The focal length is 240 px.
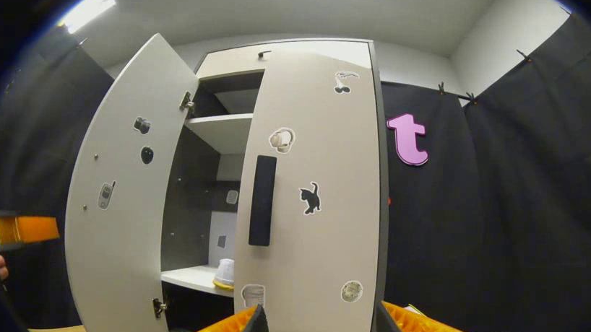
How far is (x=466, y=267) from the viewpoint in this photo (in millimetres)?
688

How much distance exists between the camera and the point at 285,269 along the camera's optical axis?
1.263 ft

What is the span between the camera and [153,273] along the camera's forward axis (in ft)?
1.360

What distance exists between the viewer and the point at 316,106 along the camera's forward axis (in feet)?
1.710

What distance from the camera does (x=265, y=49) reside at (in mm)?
647

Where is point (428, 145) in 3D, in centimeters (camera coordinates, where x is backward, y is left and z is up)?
(-99.4, -63.7, 13.5)

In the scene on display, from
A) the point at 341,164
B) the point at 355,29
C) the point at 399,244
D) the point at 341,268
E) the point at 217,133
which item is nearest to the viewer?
the point at 341,268

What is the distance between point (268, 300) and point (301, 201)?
0.752 feet

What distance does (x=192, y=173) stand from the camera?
25.81 inches

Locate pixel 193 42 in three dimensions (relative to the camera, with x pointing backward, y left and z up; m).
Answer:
(-2.281, 1.270, 1.768)

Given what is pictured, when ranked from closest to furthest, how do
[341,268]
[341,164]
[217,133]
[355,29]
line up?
[341,268], [341,164], [217,133], [355,29]

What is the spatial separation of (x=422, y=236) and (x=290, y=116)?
76.3 cm

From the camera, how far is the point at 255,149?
48.2 cm

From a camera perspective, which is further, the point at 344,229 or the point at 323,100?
the point at 323,100

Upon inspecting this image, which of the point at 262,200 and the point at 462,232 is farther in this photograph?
the point at 462,232

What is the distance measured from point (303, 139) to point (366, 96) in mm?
205

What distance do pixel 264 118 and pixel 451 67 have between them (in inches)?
102.38

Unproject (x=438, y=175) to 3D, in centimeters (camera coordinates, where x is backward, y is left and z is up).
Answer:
(-91.9, -65.5, -2.7)

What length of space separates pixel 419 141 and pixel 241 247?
3.230ft

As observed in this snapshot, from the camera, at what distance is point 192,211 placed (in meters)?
0.649

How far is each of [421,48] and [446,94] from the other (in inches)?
60.87

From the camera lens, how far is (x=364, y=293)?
35.7 cm
